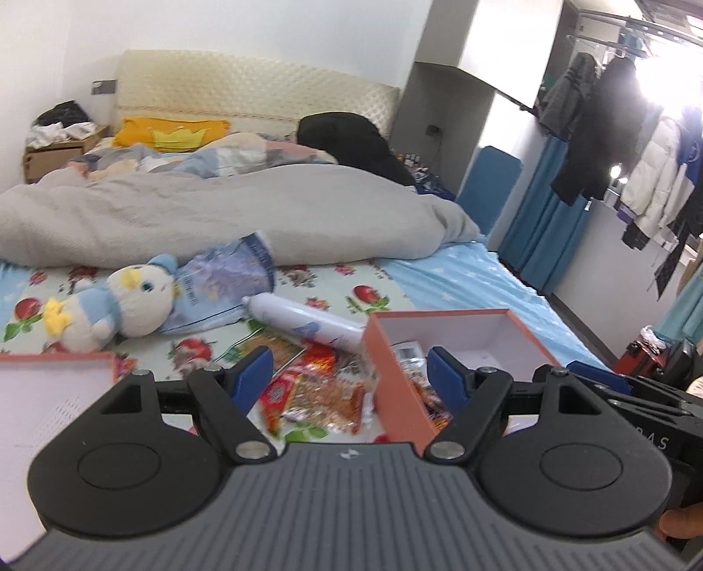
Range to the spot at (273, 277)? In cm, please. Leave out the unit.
61.9
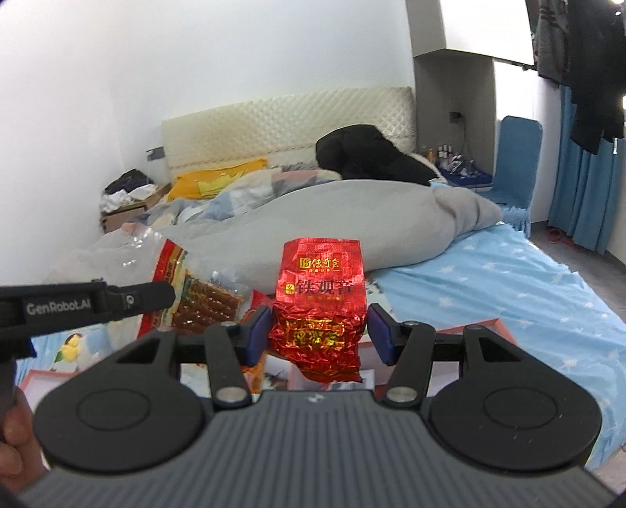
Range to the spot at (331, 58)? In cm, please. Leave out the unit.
171.8
